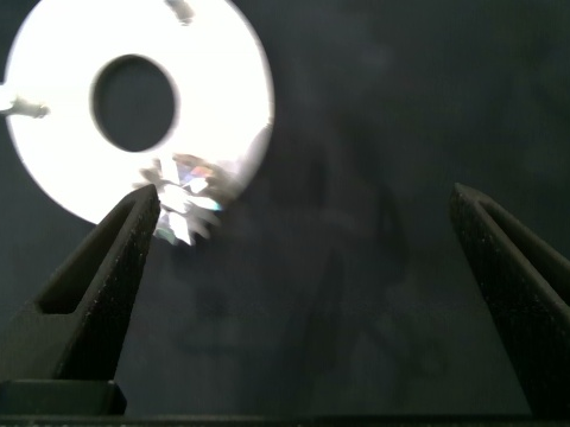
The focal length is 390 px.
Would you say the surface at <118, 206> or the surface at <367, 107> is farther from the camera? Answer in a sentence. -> When the surface at <118, 206> and the surface at <367, 107> are compared by camera distance, the farther is the surface at <367, 107>.
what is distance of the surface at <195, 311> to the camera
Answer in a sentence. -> In this image, the depth of the surface at <195, 311> is roughly 22.1 centimeters.
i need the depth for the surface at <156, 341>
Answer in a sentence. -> The z-distance from the camera to the surface at <156, 341> is 22.4 centimeters.
